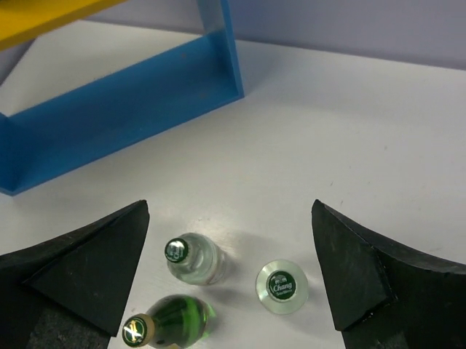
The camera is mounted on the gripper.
| sideways move to the green bottle near (178, 320) | 6.5 centimeters left. |
| forward distance from the fingertips along the gripper's pointing direction to the yellow board near (25, 18) | 27.3 centimeters. |
| sideways offset of the yellow board near (25, 18) from fingertips | 25.1 centimeters left. |
